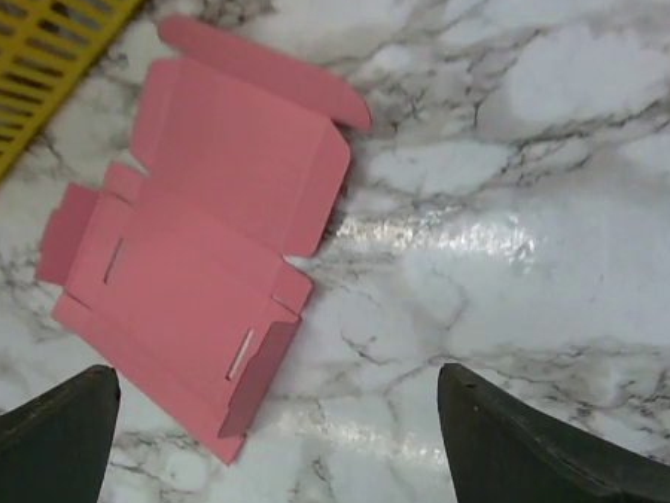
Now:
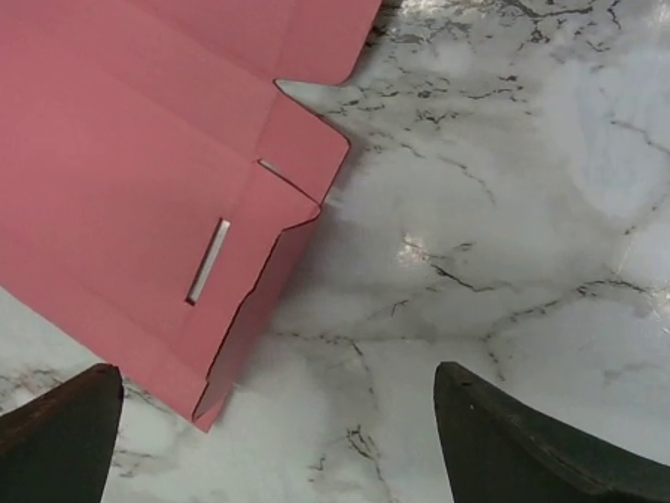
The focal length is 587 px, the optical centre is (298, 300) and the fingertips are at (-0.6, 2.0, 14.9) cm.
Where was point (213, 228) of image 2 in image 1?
[244, 334]
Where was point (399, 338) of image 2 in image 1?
[341, 396]
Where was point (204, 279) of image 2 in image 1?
[237, 365]
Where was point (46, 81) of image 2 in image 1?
[168, 256]
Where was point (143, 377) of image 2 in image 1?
[195, 431]
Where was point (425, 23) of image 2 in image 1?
[350, 229]
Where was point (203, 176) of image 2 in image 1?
[242, 304]
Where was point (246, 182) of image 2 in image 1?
[265, 308]
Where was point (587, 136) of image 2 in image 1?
[424, 280]
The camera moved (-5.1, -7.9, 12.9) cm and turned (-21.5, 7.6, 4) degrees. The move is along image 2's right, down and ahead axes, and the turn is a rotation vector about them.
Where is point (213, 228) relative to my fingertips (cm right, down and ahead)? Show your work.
Match in image 1: (244, 334)
Lens distortion: small
Without the rotation = (244, 334) rotated by (21.5, -7.6, -4) degrees = (153, 112)
Shift in y = 112 − 228 = -116 px
Pixels from centre = 112 − 300 = -188 px
Depth = (focal length × move down − pixels from centre × move ahead) / shift = (587 × (-7.9) − (-188) × 12.9) / (-116) = (-4637.3 − (-2425.2)) / (-116) = -2212.1 / (-116) = 19.1 cm
Right of the camera = (x − centre x) × depth / focal length = (213 − 298) × 19.1 / 587 = -2.8 cm
Down from the camera = (y − centre y) × depth / focal length = (228 − 300) × 19.1 / 587 = -2.3 cm
Offset = (right, down, depth) − fingertips = (-2.8, -2.3, 19.1) − (-0.6, 2.0, 14.9) = (-2.2, -4.3, 4.2) cm
Between the fingers? no
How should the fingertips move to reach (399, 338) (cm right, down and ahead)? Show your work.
Match in image 1: (341, 396)
Lens distortion: small
Without the rotation = (341, 396) rotated by (21.5, -7.6, -4) degrees = (261, 172)
Shift in y = 172 − 338 = -166 px
Pixels from centre = 172 − 300 = -128 px
Depth = (focal length × move down − pixels from centre × move ahead) / shift = (587 × (-7.9) − (-128) × 12.9) / (-166) = (-4637.3 − (-1651.2)) / (-166) = -2986.1 / (-166) = 18.0 cm
Right of the camera = (x − centre x) × depth / focal length = (399 − 298) × 18.0 / 587 = 3.1 cm
Down from the camera = (y − centre y) × depth / focal length = (338 − 300) × 18.0 / 587 = 1.2 cm
Offset = (right, down, depth) − fingertips = (3.1, 1.2, 18.0) − (-0.6, 2.0, 14.9) = (3.7, -0.8, 3.1) cm
Between the fingers? no
